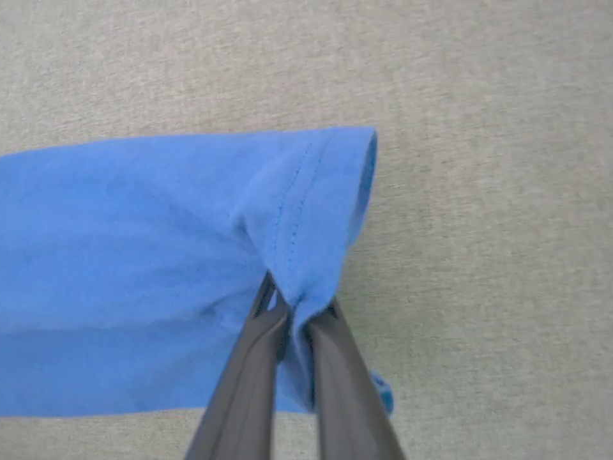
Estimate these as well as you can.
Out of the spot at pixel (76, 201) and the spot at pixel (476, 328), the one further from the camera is the spot at pixel (76, 201).
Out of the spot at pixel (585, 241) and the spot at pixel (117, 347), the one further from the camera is the spot at pixel (117, 347).
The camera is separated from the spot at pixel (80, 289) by 154 mm.
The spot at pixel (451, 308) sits 138 mm from the camera.
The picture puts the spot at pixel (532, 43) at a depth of 149 mm.
